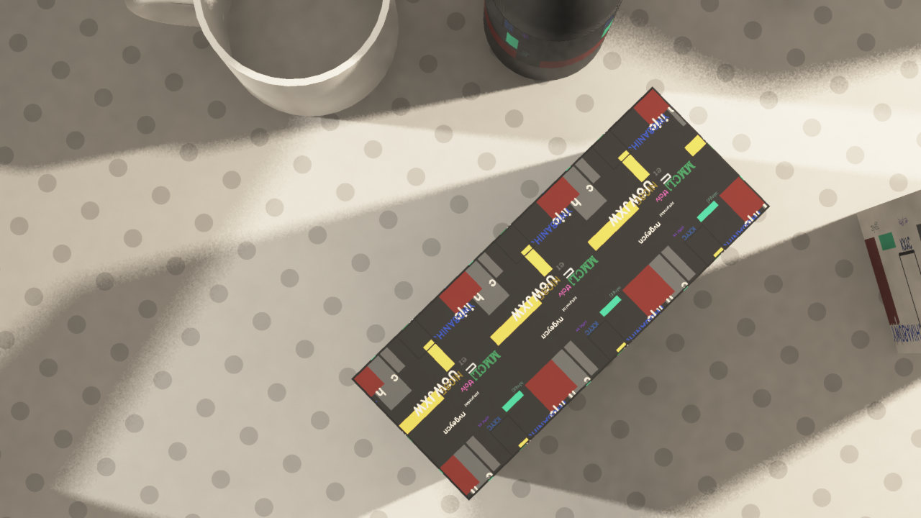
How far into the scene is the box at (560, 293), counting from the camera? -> About 706 mm.
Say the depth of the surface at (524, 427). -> About 704 mm.
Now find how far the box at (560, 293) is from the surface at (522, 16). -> About 129 mm.
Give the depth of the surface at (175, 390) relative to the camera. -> About 903 mm.
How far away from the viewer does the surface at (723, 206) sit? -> About 708 mm.
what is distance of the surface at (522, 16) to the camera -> About 770 mm.
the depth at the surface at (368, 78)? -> About 868 mm.
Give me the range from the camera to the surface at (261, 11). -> About 908 mm.
